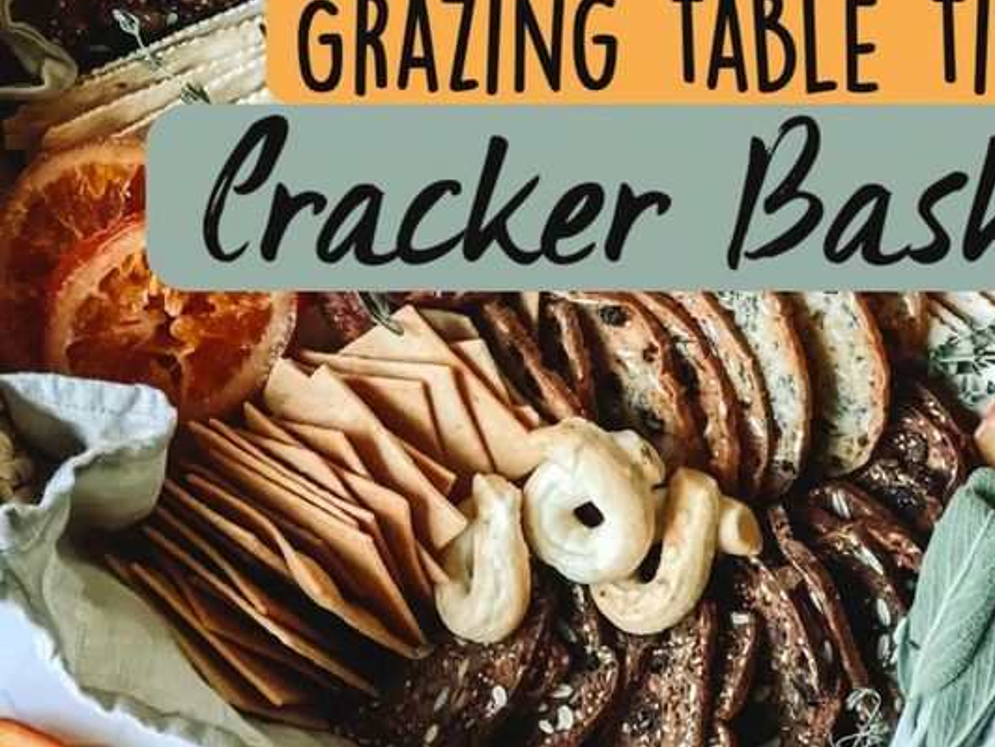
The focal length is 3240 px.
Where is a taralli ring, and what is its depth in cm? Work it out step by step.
Pixel: (487, 568)
Edges: (477, 644), (500, 478)
Apparent span = sqrt((500 - 477)^2 + (644 - 478)^2) = 168 px
True span ≈ 3.9 cm
Depth = focal length * true span / apparent span = 3240 * 3.9 / 168 = 75.2 cm
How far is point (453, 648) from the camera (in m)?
0.756
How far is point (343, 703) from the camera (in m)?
0.767
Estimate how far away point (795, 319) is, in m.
0.772
